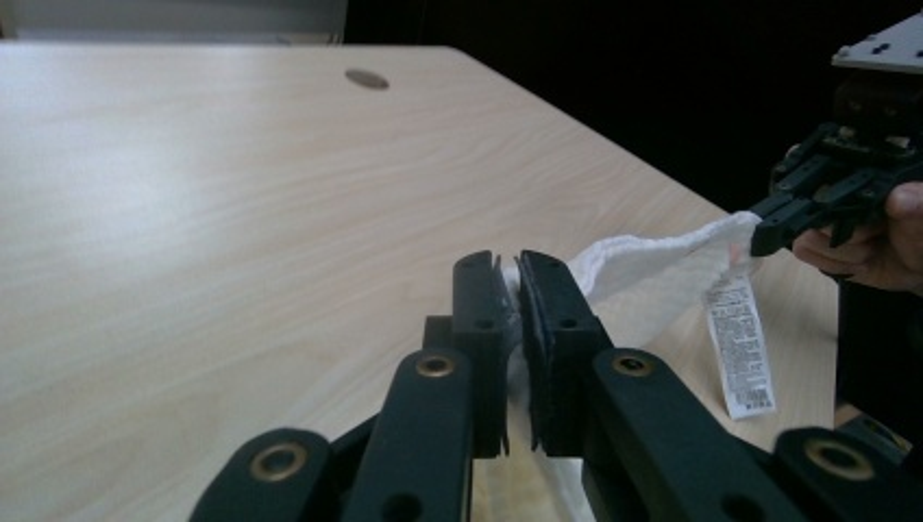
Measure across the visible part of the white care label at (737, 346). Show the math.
Physical size ≈ 3.0 cm
Endpoints: (716, 351), (763, 341)
Size in the image = √((763 - 716)² + (351 - 341)²) = 48 px
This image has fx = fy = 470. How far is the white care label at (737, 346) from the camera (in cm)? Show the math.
Distance = focal length · physical size / size in the image = 470 · 3.0 / 48 = 29.4 cm
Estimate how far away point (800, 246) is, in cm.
35.2
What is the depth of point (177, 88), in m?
0.374
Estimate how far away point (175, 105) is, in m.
0.355
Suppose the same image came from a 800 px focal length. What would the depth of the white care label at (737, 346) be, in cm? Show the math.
Distance = focal length · physical size / size in the image = 800 · 3.0 / 48 = 50.0 cm
